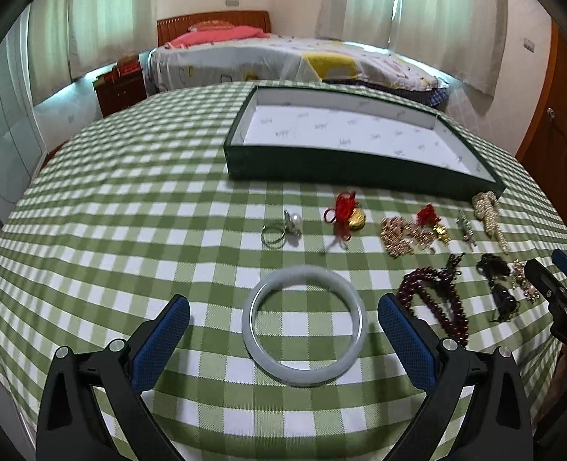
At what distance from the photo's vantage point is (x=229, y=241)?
15.5 cm

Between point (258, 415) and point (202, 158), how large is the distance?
22.8 cm

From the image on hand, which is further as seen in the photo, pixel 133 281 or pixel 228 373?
pixel 133 281

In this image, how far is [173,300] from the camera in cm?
9.9

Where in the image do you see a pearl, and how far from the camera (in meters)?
(282, 229), 0.164 meters

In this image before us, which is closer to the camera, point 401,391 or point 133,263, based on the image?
point 401,391

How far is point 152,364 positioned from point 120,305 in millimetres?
76

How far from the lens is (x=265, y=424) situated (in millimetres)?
81

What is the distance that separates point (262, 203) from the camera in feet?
0.594

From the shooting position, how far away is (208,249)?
0.150 metres

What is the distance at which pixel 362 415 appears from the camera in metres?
0.084

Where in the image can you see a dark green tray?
[358,170]

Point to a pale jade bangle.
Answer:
(305,325)

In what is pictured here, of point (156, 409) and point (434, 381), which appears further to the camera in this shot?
point (156, 409)

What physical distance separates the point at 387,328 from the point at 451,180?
0.586ft

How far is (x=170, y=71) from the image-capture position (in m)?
1.141

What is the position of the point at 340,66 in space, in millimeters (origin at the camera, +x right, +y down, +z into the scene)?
(171, -494, 542)

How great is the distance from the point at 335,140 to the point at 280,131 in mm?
68

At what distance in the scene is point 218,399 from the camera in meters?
0.088

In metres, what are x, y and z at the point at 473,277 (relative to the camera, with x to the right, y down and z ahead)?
(0.159, 0.039, 0.139)
